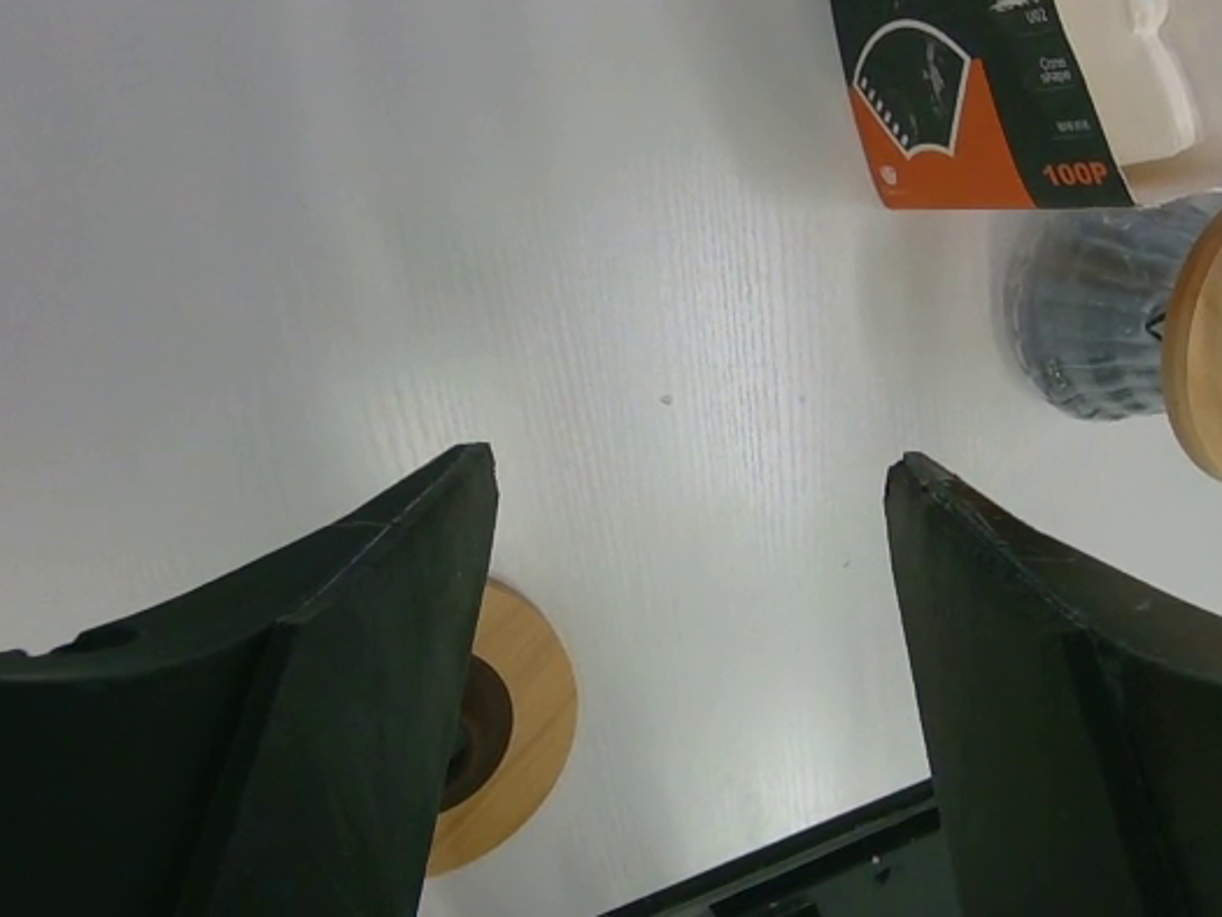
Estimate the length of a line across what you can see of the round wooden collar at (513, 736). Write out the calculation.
Actual size ≈ 9.6 cm
Edges: (490, 850), (539, 613)
Size in pixels = sqrt((539 - 490)^2 + (850 - 613)^2) = 242 px
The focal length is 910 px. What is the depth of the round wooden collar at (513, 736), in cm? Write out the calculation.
Depth = focal length * actual size / size in pixels = 910 * 9.6 / 242 = 36.1 cm
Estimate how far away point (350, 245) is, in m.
0.308
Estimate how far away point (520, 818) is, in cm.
35.4
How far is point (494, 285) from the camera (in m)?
0.329
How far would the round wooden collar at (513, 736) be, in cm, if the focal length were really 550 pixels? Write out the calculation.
Depth = focal length * actual size / size in pixels = 550 * 9.6 / 242 = 21.8 cm
